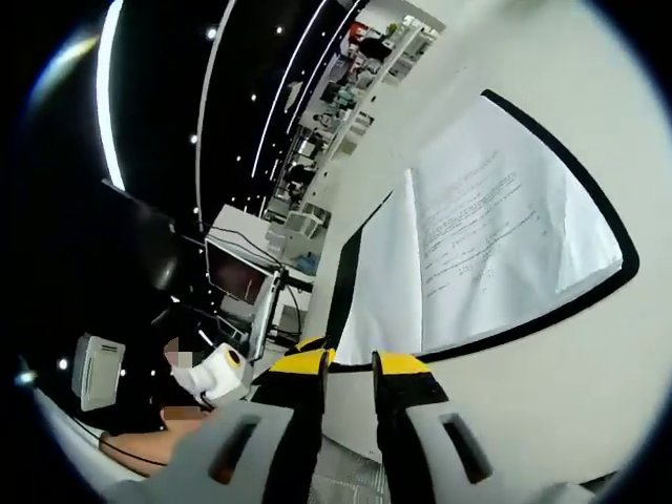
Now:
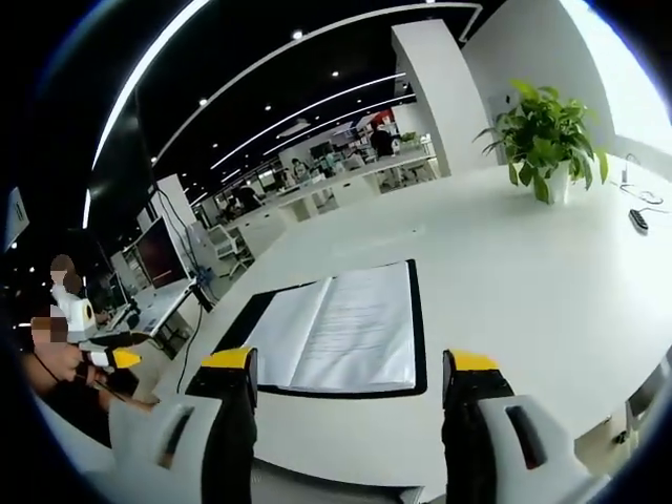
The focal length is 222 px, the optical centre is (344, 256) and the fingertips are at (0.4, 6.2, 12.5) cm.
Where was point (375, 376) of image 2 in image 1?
[560, 273]
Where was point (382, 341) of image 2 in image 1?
[534, 203]
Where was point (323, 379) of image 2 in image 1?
[471, 318]
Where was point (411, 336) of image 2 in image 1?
[568, 173]
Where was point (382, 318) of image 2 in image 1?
[507, 171]
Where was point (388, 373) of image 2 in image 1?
[579, 257]
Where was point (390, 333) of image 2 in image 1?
[536, 183]
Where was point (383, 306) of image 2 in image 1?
[497, 154]
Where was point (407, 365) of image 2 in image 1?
[599, 226]
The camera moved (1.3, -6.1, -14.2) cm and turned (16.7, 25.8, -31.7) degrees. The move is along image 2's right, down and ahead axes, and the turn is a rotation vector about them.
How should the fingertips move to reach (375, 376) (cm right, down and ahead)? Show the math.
Match in image 1: (560, 273)
Lens distortion: too large to triangulate
Estimated depth ~ 25.6 cm
Right of the camera ~ 3.9 cm
Down from the camera ~ 15.5 cm
Offset = (right, down, depth) - fingertips = (3.9, 15.5, 25.6) - (0.4, 6.2, 12.5) = (3.5, 9.3, 13.1) cm
Between the fingers? no
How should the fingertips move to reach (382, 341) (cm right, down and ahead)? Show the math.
Match in image 1: (534, 203)
Lens distortion: too large to triangulate
Estimated depth ~ 30.8 cm
Right of the camera ~ 5.6 cm
Down from the camera ~ 12.6 cm
Offset = (right, down, depth) - fingertips = (5.6, 12.6, 30.8) - (0.4, 6.2, 12.5) = (5.2, 6.4, 18.3) cm
Between the fingers? no
